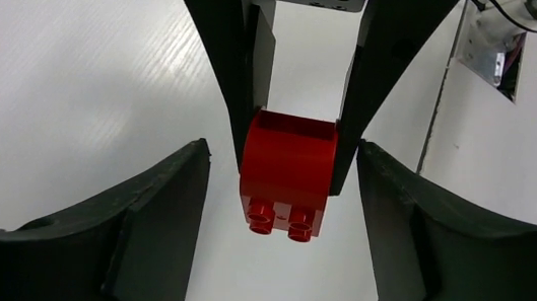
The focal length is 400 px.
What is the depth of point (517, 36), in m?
0.623
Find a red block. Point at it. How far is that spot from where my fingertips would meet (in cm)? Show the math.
Where the fingertips would meet: pixel (281, 151), depth: about 14.9 cm
Red block: pixel (289, 151), depth: about 14.2 cm
Forward = object depth - fingertip depth = 14.2 - 14.9 = -0.7 cm
Right of the fingertips: about 0.3 cm
Down from the fingertips: about -0.1 cm
Straight-line distance = sqrt(forward^2 + right^2 + down^2) = sqrt((-0.7)^2 + 0.3^2 + (-0.1)^2) = 0.8 cm
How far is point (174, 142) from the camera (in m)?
0.365
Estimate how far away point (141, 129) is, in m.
0.355
